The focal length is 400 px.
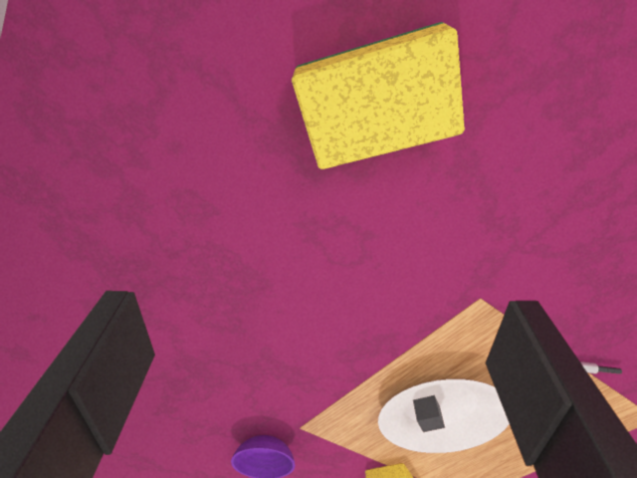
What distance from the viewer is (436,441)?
0.506 meters

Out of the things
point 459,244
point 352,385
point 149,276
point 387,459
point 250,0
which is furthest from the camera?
point 387,459

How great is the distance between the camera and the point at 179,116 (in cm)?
28.6

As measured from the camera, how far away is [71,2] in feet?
0.807

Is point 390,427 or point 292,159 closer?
point 292,159

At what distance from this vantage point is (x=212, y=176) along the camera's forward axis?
0.313 metres

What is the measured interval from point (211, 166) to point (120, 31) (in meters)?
0.104

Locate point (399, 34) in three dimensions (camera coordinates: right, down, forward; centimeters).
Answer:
(5.2, -13.0, 25.2)

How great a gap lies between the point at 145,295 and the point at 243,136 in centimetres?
19.9

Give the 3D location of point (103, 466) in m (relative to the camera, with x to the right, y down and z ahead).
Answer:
(-0.326, 0.344, 0.599)

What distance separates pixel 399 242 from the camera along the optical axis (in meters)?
0.347

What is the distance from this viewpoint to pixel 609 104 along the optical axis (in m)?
0.275

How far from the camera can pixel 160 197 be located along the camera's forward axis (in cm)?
32.5

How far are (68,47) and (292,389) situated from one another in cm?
39.8

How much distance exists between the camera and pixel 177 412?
50.9 centimetres

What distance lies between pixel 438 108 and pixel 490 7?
67mm

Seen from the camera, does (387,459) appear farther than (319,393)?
Yes
